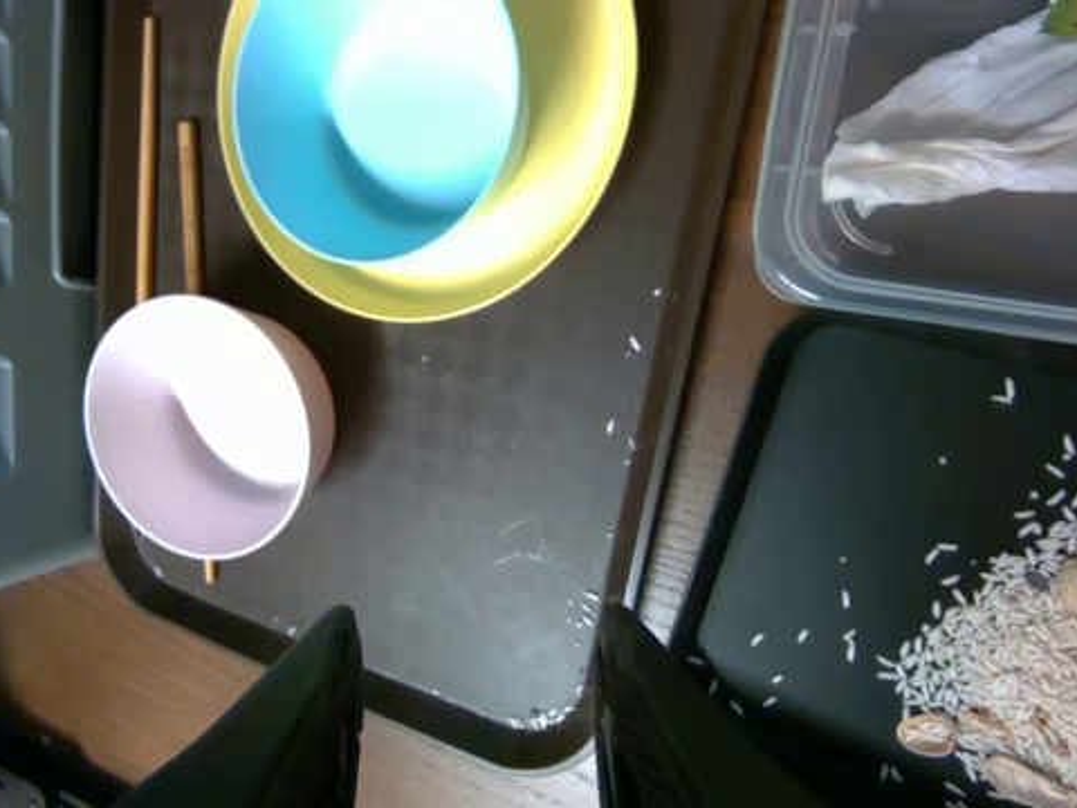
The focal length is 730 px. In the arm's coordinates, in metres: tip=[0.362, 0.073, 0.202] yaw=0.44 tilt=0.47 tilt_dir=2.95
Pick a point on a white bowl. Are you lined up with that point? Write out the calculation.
White bowl: at (209, 416)
Going straight down, the gripper lands at: (674, 413)
Offset right in the image ≈ -0.227 m
Offset up in the image ≈ -0.018 m
Image right, in the arm's axes = (cos(yaw), sin(yaw)) = (cos(0.44), sin(0.44)) = (0.905, 0.426)
Image up, in the arm's axes = (-sin(yaw), cos(yaw)) = (-0.426, 0.905)
Move = offset right * image right + offset up * image up = -0.227 * (0.905, 0.426) + (-0.018) * (-0.426, 0.905) = (-0.198, -0.113) m
Goal = tip + move = (0.362, 0.073) + (-0.198, -0.113) = (0.164, -0.040) m
Distance to move = sqrt((-0.198)^2 + (-0.113)^2) = 0.228 m
Lined up (within 0.02 m)? 0.228 >= 0.02, so no
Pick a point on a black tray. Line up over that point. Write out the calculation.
Black tray: at (467, 530)
Going straight down, the gripper lands at: (674, 413)
Offset right in the image ≈ -0.089 m
Offset up in the image ≈ -0.062 m
Image right, in the arm's axes = (cos(yaw), sin(yaw)) = (cos(0.44), sin(0.44)) = (0.905, 0.426)
Image up, in the arm's axes = (-sin(yaw), cos(yaw)) = (-0.426, 0.905)
Move = offset right * image right + offset up * image up = -0.089 * (0.905, 0.426) + (-0.062) * (-0.426, 0.905) = (-0.054, -0.094) m
Goal = tip + move = (0.362, 0.073) + (-0.054, -0.094) = (0.308, -0.021) m
Distance to move = sqrt((-0.054)^2 + (-0.094)^2) = 0.108 m
Lined up already (within 0.02 m)? 0.108 >= 0.02, so no
